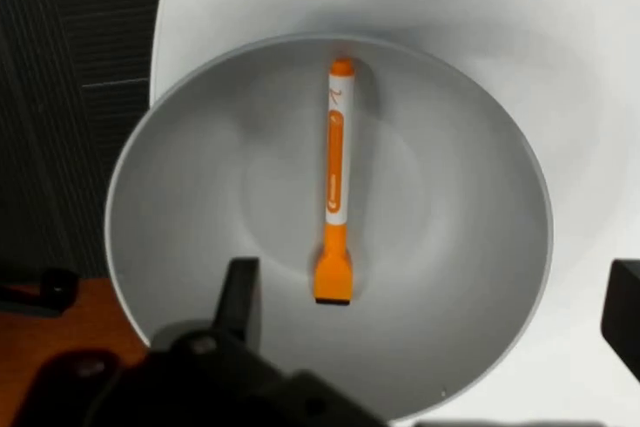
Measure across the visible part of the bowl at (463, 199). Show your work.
True size: about 16.8 cm
Edge pixels: (125, 147), (545, 282)
Size in pixels = sqrt((545 - 125)^2 + (282 - 147)^2) = 441 px
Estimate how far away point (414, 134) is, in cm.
28.9
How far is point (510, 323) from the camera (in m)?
0.27
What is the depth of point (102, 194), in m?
1.13
